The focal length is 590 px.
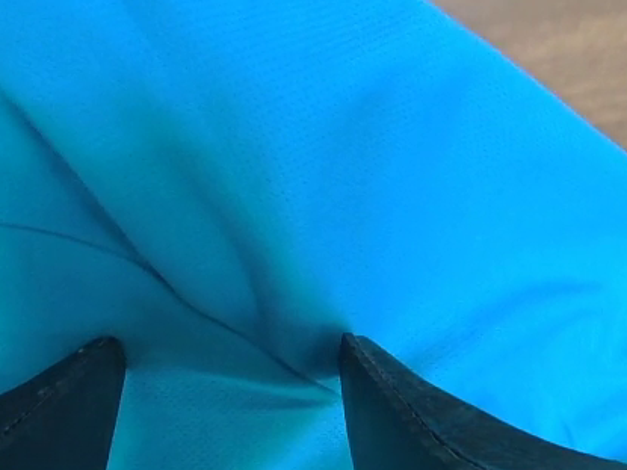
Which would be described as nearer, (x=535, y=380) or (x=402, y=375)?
(x=402, y=375)

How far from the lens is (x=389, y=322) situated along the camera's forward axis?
0.534 feet

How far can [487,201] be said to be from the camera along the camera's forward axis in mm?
167

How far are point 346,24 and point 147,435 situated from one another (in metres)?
0.110

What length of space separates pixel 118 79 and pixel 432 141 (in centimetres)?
7.7

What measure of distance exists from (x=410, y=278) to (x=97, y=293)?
0.082m

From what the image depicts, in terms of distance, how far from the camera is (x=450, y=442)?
8.0cm

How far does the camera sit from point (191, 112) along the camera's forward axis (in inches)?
4.90

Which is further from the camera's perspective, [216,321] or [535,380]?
[535,380]

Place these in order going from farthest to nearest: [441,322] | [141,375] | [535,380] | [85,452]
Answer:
[535,380] > [441,322] > [141,375] > [85,452]

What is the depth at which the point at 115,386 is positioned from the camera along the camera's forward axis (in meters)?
0.133

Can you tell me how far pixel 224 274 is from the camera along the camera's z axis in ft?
0.461

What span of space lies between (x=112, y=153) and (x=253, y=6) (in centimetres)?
4.1

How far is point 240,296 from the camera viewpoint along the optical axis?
14.4cm

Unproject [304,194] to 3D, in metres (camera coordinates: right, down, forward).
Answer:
(-0.002, -0.009, 0.140)

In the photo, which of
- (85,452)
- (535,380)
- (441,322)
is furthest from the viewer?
(535,380)

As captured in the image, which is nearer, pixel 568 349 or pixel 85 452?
pixel 85 452

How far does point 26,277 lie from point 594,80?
0.523 feet

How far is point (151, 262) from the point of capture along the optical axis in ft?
0.442

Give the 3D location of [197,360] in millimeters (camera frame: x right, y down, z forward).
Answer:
(-30, 32, 146)

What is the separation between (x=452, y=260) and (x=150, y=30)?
0.099 m

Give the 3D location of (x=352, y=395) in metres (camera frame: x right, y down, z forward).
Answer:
(0.008, 0.034, 0.124)

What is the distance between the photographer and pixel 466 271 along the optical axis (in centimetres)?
17.0
